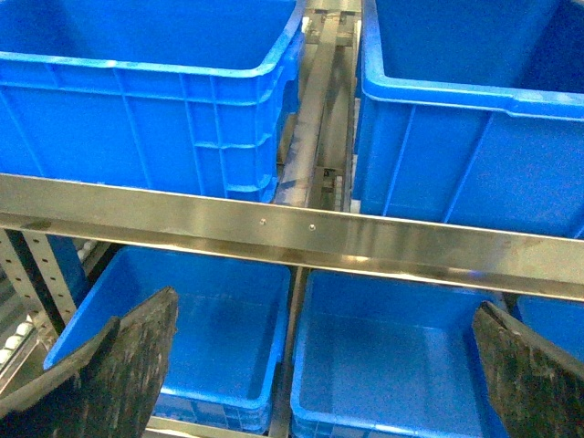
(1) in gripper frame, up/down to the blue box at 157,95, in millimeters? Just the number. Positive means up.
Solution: +3
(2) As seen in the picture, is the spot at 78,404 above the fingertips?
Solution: no
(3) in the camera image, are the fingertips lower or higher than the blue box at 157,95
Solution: lower
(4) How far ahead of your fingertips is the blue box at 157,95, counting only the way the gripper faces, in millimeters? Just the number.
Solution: 277
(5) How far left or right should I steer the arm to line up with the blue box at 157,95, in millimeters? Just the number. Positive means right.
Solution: -135
